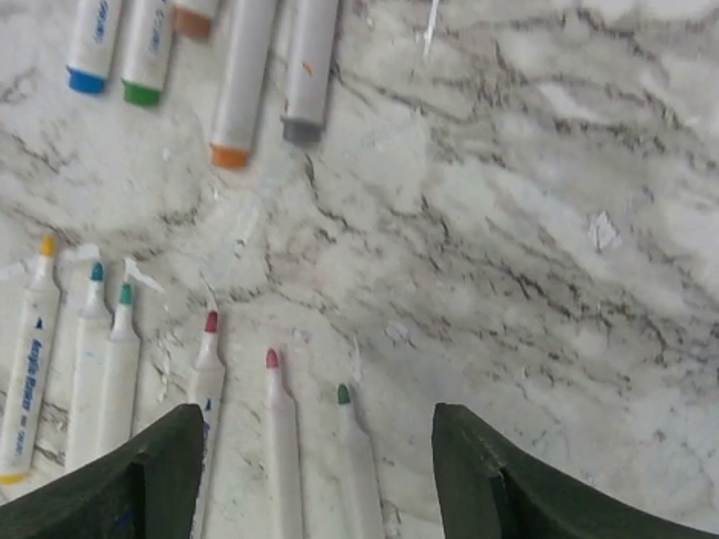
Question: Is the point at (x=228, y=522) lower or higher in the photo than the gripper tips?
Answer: Lower

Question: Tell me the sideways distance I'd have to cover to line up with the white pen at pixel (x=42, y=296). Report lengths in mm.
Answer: Left: 107 mm

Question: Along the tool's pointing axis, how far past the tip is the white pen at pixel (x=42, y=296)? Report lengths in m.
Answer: Approx. 0.078 m

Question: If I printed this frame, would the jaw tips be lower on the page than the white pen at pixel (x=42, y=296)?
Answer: Yes

